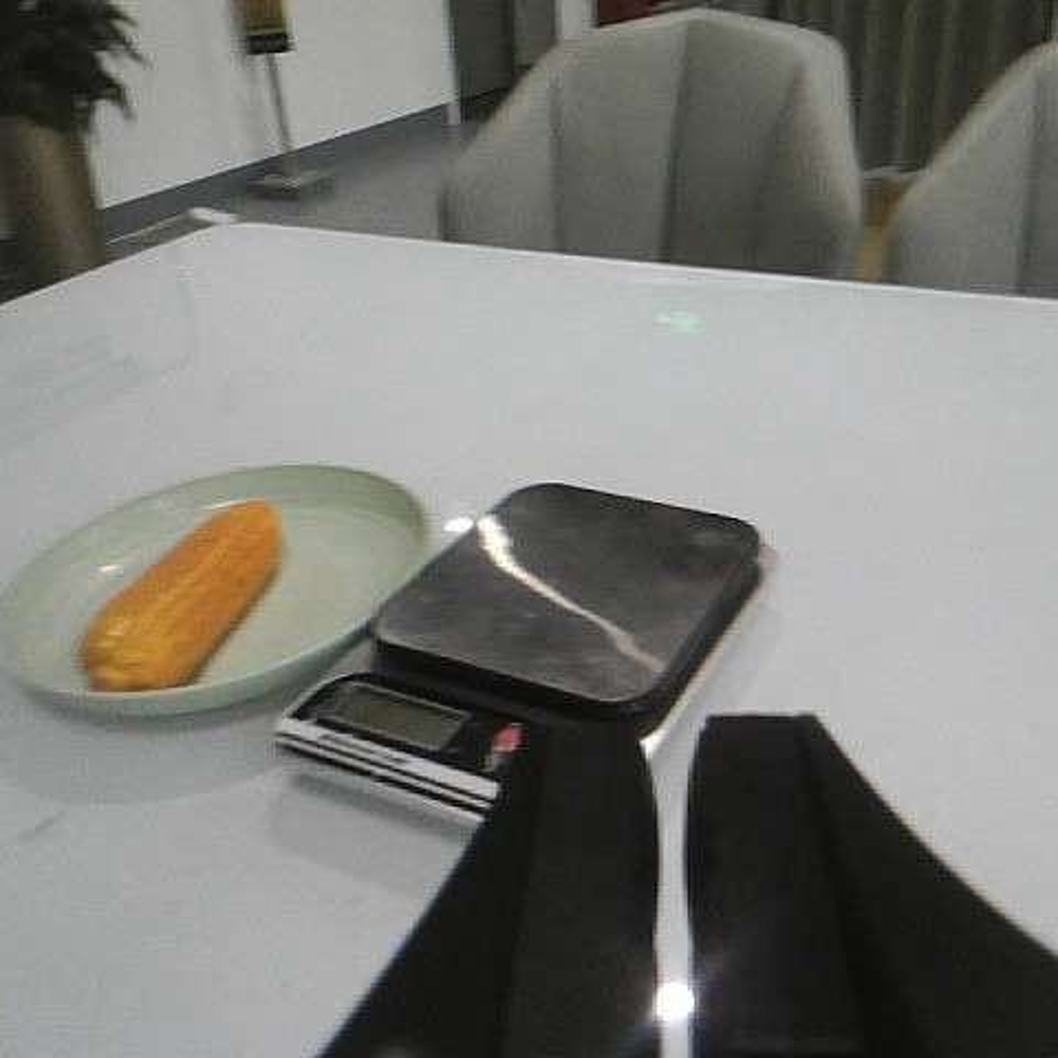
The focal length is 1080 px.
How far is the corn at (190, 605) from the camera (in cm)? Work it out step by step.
Real size ≈ 4.6 cm
Edge pixels: (156, 564), (221, 642)
Apparent size = √((221 − 156)² + (642 − 564)²) = 102 px
Depth = focal length × real size / apparent size = 1080 × 4.6 / 102 = 48.7 cm
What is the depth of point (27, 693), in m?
0.493
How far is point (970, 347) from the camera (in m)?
0.777
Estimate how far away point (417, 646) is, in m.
0.444
